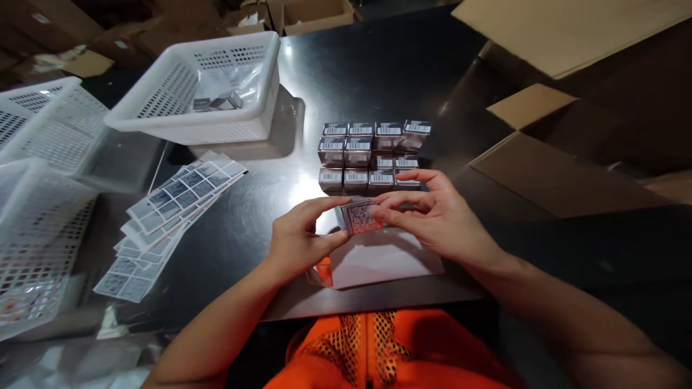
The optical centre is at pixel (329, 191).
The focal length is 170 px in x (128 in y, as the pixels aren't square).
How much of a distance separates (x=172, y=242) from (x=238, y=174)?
0.696 ft

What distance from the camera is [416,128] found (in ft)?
0.852

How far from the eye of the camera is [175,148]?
0.468 metres

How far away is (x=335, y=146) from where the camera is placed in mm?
264

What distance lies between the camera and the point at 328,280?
0.761 feet

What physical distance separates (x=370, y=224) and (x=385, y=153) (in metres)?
0.189

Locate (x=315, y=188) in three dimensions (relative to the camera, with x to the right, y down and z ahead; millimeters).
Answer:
(-29, -8, 354)

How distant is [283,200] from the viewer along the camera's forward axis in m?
0.342

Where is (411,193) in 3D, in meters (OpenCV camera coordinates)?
(0.091, 0.004, 0.191)

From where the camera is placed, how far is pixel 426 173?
177mm

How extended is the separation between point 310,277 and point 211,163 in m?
0.392

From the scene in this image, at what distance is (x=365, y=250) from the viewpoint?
0.233m

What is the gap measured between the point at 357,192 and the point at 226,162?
31.9 centimetres

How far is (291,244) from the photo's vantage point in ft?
0.593

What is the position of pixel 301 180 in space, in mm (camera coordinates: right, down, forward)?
(-60, -32, 366)

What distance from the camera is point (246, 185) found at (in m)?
0.370

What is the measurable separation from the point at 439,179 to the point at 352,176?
140 millimetres
